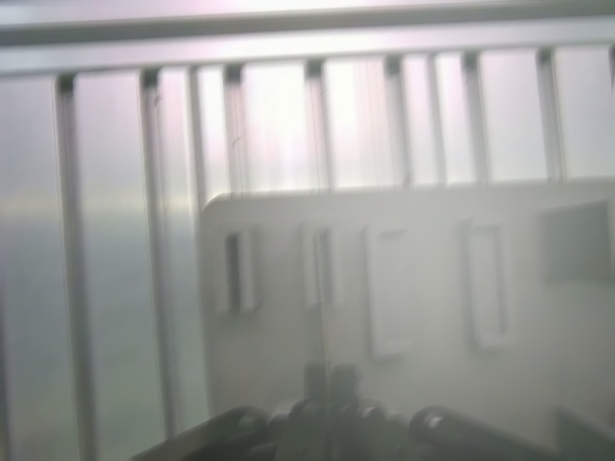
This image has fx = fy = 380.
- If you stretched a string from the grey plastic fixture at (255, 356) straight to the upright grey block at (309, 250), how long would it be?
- About 5.6 cm
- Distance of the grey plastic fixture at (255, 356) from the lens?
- About 17.3 cm
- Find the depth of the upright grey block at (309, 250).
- About 16.1 cm
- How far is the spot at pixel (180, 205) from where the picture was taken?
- About 18.2 cm
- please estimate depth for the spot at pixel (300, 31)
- About 18.9 cm
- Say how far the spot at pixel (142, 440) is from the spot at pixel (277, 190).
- About 13.4 cm
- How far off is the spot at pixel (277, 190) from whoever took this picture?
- About 18.4 cm
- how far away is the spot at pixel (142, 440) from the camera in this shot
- About 17.7 cm
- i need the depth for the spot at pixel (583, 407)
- About 17.9 cm
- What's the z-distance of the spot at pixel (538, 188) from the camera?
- About 18.3 cm
